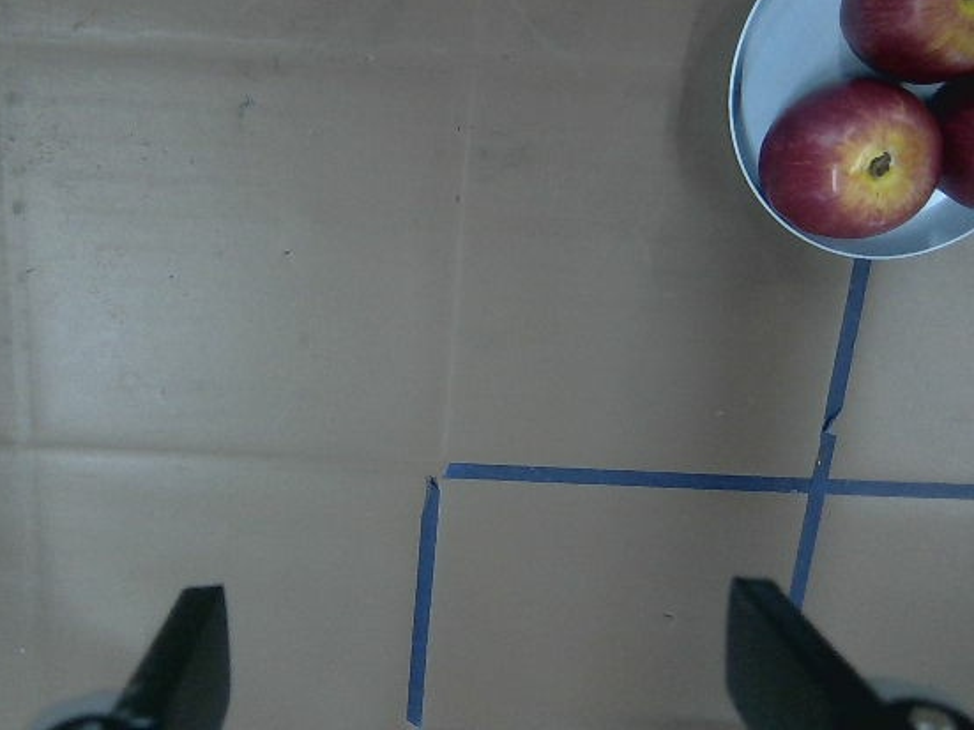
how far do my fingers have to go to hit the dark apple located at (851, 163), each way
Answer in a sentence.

Measured from the fingertips in the gripper frame, the dark apple located at (851, 163) lies 19.2 centimeters right, 10.2 centimeters up and 23.8 centimeters forward.

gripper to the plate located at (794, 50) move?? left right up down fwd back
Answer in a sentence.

The fingertips will meet the plate after a gripper-frame move of 18.6 centimeters right, 16.4 centimeters up and 29.0 centimeters forward.

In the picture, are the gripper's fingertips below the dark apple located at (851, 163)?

Yes.

